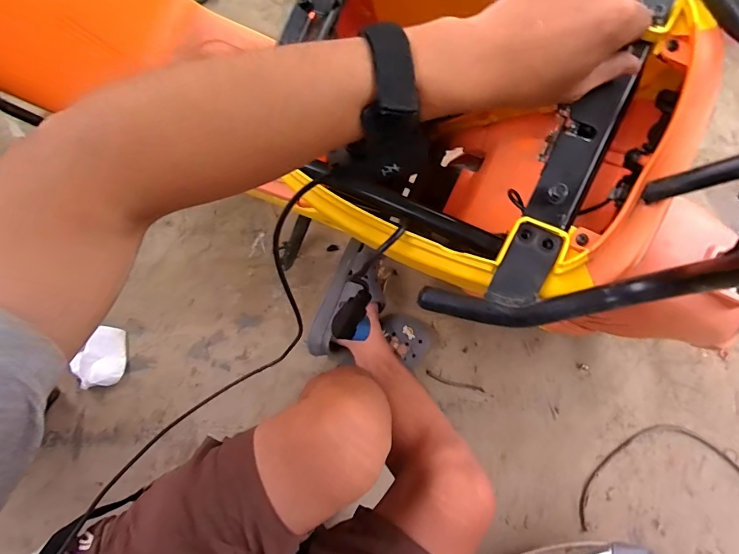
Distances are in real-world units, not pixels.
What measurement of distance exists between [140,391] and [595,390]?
87.3 cm

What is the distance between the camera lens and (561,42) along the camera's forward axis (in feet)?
0.770

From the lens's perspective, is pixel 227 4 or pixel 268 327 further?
pixel 227 4

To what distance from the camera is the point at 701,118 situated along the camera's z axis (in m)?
0.295

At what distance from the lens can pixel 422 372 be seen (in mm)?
812

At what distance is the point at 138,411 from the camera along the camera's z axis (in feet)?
2.526

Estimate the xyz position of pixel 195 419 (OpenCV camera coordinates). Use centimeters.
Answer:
(-32.8, 26.9, 76.8)

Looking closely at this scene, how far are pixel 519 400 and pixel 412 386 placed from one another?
301 mm

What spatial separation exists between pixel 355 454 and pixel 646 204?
307 millimetres

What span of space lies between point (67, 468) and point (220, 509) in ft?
1.872

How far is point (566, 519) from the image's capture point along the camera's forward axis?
722mm

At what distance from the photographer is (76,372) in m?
0.776

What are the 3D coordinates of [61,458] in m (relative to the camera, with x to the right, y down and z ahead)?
(-0.559, 0.331, 0.741)

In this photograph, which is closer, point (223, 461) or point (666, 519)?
point (223, 461)

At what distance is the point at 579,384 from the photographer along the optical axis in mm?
789

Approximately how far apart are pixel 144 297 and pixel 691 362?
43.18 inches

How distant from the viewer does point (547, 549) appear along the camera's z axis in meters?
0.697

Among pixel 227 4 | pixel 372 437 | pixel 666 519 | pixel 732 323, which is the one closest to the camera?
pixel 372 437

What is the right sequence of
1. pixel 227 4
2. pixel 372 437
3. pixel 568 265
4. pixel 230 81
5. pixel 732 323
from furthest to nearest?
pixel 227 4 → pixel 732 323 → pixel 372 437 → pixel 568 265 → pixel 230 81

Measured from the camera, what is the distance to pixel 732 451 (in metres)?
0.748

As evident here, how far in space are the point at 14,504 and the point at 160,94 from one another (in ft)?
2.772

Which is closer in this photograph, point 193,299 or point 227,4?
point 193,299

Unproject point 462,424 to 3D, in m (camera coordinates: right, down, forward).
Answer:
(0.175, 0.278, 0.768)
